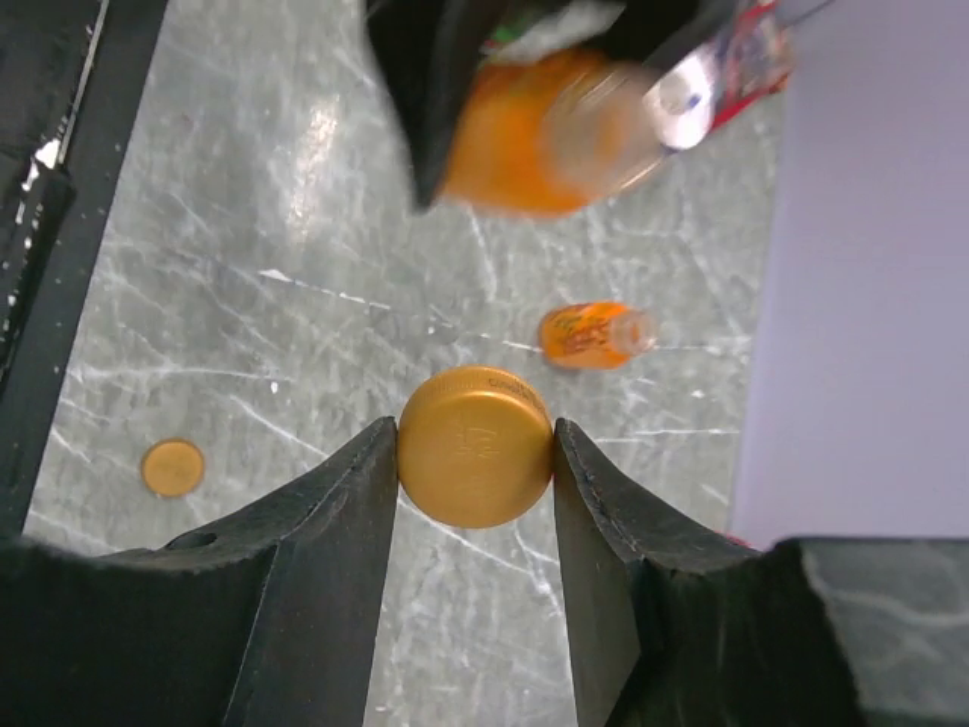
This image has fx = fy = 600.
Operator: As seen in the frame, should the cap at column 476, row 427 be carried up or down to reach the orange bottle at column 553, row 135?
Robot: up
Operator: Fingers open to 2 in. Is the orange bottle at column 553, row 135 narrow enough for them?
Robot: no
